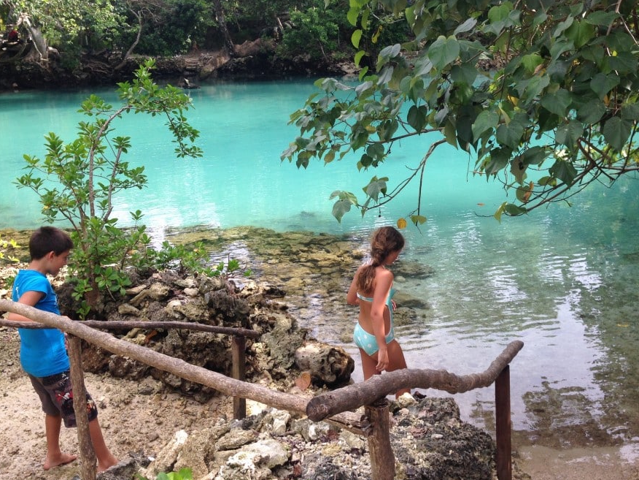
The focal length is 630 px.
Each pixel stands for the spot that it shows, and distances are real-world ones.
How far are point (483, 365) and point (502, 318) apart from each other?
994 mm

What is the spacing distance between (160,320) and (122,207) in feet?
22.9

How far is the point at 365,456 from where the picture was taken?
264cm

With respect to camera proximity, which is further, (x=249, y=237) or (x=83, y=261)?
(x=249, y=237)

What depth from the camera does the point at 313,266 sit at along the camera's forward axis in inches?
298

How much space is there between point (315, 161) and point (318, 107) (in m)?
12.1

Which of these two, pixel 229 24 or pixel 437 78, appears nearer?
pixel 437 78

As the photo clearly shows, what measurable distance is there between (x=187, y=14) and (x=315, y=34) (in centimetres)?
632

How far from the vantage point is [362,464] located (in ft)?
8.45

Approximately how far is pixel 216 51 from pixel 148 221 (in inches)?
975

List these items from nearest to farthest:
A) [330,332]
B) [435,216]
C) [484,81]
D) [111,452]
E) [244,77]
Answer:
[484,81]
[111,452]
[330,332]
[435,216]
[244,77]

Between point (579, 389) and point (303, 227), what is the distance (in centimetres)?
554

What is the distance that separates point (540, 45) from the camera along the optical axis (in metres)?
2.51

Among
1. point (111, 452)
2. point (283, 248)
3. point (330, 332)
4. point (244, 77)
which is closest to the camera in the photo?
point (111, 452)

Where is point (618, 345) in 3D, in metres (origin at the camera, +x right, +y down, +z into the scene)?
(2.48, 0.88, 5.13)

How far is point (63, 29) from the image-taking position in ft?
84.8

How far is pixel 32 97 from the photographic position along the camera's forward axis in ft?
91.0

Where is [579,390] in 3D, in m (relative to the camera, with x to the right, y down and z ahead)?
(1.88, 1.09, 4.49)

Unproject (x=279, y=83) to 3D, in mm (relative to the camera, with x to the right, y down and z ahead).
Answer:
(-1938, -7489, 29962)

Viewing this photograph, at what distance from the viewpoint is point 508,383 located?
8.84 ft

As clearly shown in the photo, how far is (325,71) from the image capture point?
102ft

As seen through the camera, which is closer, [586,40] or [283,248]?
[586,40]

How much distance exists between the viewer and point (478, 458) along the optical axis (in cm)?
299
